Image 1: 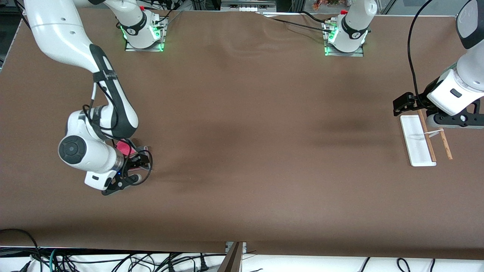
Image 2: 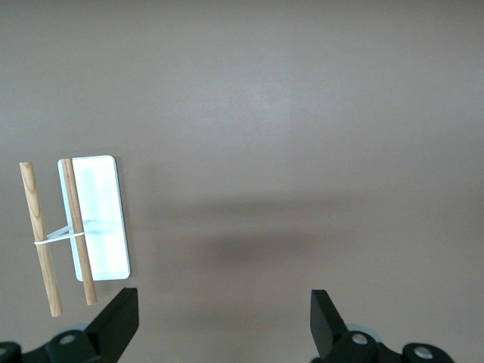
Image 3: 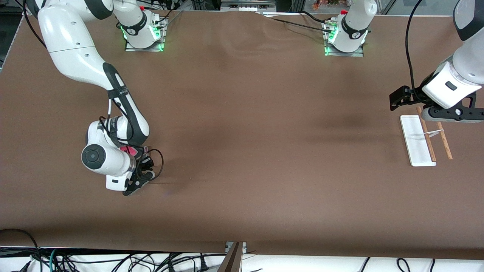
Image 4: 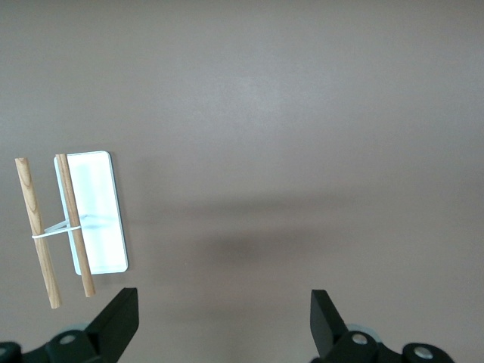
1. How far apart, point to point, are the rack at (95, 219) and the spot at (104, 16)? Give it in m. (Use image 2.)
about 0.362 m
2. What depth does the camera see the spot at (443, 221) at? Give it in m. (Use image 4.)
about 0.545 m
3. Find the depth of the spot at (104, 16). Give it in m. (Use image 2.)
about 0.499 m
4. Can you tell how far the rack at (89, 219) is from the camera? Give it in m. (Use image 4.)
about 0.564 m
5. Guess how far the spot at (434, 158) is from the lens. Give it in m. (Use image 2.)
about 0.517 m
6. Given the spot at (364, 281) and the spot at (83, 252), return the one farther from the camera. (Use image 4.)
the spot at (364, 281)
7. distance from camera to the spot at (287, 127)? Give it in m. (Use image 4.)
about 0.527 m
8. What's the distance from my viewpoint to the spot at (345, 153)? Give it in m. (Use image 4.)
about 0.531 m
